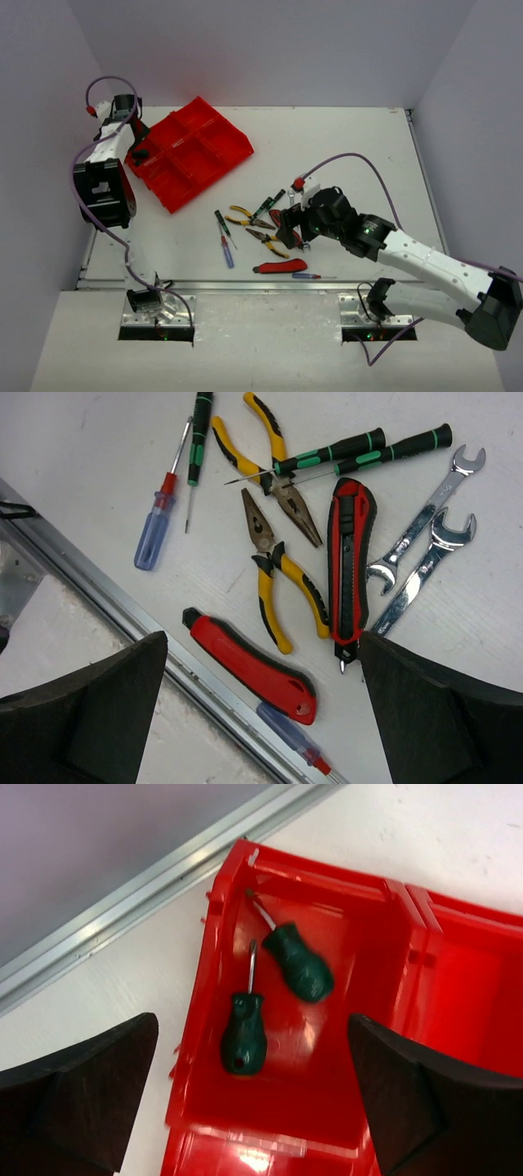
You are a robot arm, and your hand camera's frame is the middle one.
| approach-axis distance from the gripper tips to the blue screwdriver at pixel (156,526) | 184 millimetres |
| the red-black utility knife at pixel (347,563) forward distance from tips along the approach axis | 117 millimetres |
